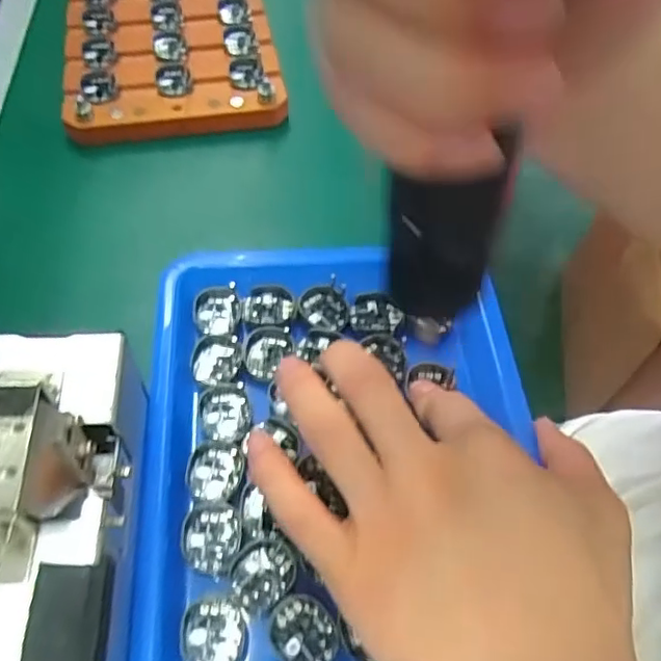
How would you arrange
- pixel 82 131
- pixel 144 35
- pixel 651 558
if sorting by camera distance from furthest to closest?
pixel 144 35, pixel 82 131, pixel 651 558

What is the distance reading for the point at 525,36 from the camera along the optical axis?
0.414ft

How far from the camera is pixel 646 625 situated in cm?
31.7

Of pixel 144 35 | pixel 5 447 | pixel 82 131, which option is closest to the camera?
pixel 5 447

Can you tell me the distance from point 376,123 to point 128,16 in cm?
41.0

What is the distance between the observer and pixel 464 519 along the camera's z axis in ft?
0.67

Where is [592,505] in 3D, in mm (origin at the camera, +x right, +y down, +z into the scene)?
(95, 63, 225)

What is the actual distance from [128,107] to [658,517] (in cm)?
40.8

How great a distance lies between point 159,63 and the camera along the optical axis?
43.2 cm

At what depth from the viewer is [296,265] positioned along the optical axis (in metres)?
0.33

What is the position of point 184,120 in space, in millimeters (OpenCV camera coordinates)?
(-98, -140, 411)

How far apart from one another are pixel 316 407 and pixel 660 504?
0.23 metres

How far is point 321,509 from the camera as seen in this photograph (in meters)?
0.22

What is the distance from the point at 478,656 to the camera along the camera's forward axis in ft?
0.61

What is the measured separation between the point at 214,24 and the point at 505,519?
418mm

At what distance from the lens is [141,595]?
9.38 inches

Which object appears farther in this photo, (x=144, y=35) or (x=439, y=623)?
(x=144, y=35)

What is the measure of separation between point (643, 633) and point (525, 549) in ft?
0.57

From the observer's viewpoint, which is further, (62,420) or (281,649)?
(281,649)

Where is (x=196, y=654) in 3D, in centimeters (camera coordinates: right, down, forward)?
(-5.2, 12.6, 23.6)

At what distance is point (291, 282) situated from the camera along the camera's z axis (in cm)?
33.3

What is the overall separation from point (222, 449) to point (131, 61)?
0.30 meters

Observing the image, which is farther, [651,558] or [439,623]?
[651,558]
